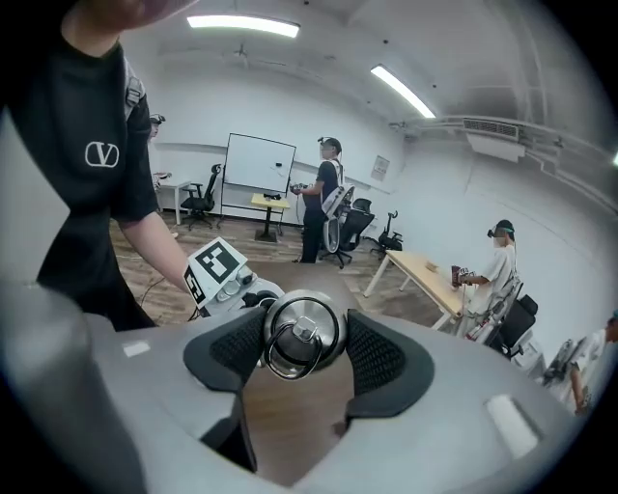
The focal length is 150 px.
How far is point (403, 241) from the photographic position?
325.5 cm

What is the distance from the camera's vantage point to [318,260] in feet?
8.280

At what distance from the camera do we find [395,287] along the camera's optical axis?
2.425 m

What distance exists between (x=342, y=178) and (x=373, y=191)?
239.8cm

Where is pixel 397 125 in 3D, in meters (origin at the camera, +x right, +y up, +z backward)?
(2.047, 2.642, -2.482)

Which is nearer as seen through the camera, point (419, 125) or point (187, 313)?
point (187, 313)

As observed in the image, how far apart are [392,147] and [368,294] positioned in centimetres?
359.1

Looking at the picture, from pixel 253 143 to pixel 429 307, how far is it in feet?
14.530

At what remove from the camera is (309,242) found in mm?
2030

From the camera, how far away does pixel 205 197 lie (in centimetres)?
244.6

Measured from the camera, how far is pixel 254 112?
81.86 inches

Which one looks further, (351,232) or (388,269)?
(388,269)

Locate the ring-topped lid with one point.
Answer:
[302, 333]

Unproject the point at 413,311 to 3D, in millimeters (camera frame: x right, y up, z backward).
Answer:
(1735, -1141, -1937)

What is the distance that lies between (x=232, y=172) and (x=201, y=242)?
4.644 feet

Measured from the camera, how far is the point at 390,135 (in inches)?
112.50

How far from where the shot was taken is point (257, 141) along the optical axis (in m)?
2.284

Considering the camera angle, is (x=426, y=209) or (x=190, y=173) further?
(x=426, y=209)
